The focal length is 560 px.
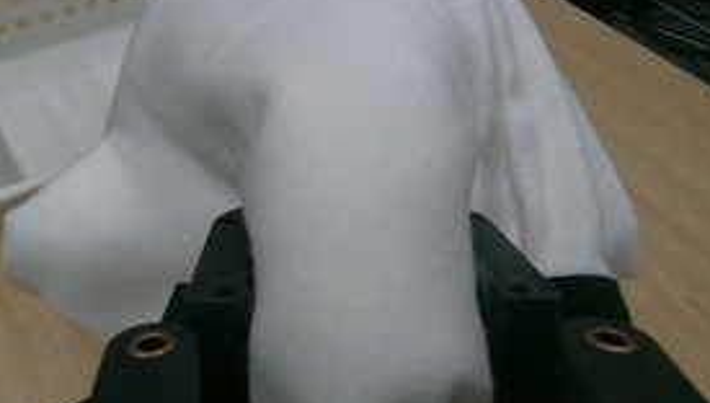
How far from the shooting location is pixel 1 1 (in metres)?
0.318

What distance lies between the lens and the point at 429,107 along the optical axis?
2.98 inches

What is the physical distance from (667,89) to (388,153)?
0.423 m

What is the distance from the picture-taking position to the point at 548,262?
0.304ft

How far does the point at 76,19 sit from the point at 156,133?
0.307m

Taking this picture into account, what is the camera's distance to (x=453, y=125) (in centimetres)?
7.7

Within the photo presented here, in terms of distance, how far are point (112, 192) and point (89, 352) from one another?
147 millimetres

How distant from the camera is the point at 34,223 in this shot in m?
0.113

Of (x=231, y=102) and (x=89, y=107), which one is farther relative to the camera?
(x=89, y=107)

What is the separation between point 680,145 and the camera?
0.383 metres

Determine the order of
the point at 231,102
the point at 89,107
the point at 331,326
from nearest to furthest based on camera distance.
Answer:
the point at 331,326
the point at 231,102
the point at 89,107

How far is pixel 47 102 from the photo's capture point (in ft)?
1.061

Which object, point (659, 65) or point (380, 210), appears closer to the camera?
point (380, 210)

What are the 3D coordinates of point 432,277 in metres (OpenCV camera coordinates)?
(0.009, 0.009, 0.068)

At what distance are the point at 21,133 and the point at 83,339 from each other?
14.3 cm

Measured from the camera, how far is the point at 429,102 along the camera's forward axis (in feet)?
0.250

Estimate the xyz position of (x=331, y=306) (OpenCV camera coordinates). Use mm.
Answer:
(-3, 12, 65)

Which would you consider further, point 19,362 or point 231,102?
point 19,362

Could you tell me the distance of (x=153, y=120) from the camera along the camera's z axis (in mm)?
109

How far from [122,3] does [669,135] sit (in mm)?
377

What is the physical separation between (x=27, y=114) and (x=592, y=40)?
410 millimetres

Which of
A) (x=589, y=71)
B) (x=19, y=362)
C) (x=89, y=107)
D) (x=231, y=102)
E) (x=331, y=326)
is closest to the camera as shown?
(x=331, y=326)

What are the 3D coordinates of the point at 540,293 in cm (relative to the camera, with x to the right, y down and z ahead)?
(2.3, 1.1, 7.2)
